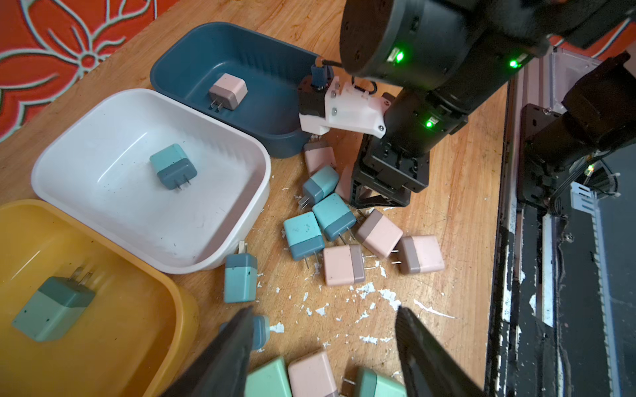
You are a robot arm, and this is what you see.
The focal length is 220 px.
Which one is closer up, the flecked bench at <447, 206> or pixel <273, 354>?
pixel <273, 354>
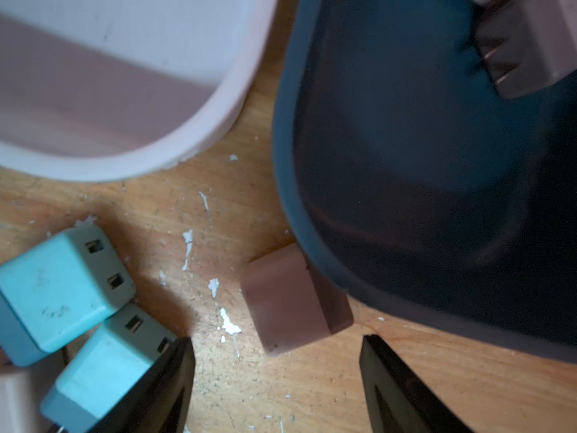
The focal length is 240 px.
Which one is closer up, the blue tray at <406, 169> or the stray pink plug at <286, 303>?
stray pink plug
